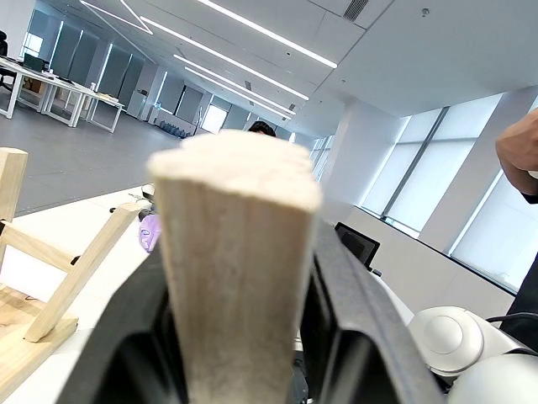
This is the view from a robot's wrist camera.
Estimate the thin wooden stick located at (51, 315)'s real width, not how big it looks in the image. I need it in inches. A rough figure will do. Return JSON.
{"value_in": 1}
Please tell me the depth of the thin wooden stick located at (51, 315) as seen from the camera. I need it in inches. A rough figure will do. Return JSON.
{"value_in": 12}
